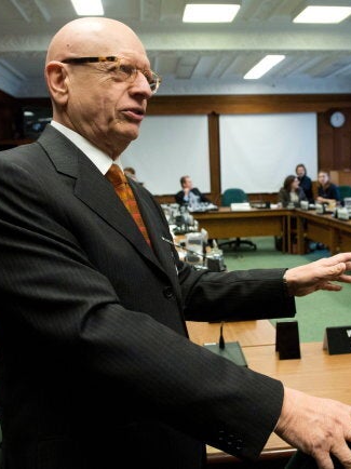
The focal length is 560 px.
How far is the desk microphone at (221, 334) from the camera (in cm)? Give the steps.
Edges: (221, 322), (222, 349)
Real size across the line of sight ≈ 8.7 cm
Apparent size = sqrt((222 - 221)^2 + (349 - 322)^2) = 27 px
Depth = focal length * real size / apparent size = 560 * 8.7 / 27 = 180.4 cm
